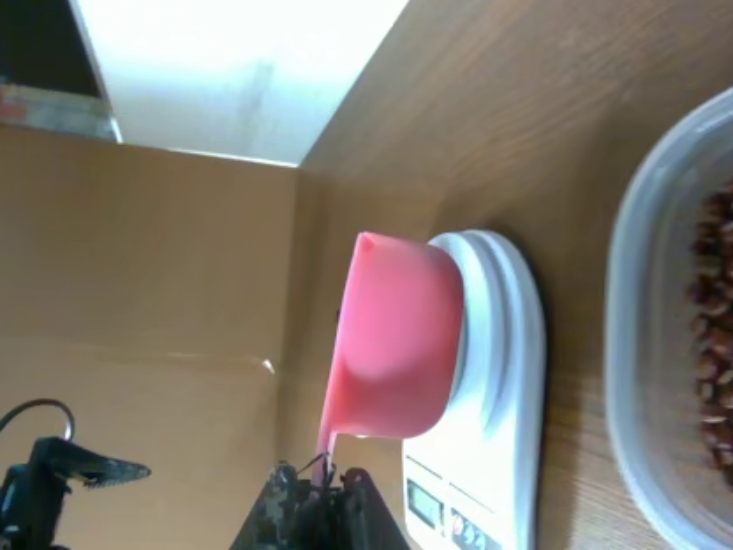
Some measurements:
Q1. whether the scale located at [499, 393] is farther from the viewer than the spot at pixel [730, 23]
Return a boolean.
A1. true

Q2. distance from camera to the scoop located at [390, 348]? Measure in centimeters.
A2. about 11.7 cm

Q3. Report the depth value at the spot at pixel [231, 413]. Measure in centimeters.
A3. about 113.3 cm

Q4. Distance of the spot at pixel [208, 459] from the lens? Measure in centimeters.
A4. about 111.0 cm

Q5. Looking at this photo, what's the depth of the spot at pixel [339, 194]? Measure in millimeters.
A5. about 838 mm

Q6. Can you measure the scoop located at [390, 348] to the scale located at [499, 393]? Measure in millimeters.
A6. about 215 mm

